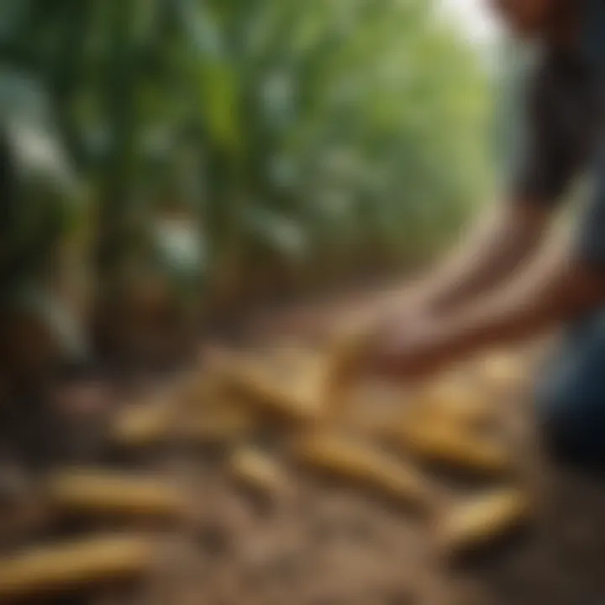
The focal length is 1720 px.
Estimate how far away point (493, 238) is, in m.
2.491
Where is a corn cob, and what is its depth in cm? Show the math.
Pixel: (114, 495)
Opposite edges: (47, 486), (185, 502)
Apparent span = √((185 − 47)² + (502 − 486)²) = 139 px
True span ≈ 18.0 cm
Distance = focal length × true span ÷ apparent span = 1720 × 18.0 ÷ 139 = 222.7 cm
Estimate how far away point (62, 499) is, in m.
2.223
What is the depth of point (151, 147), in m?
2.822
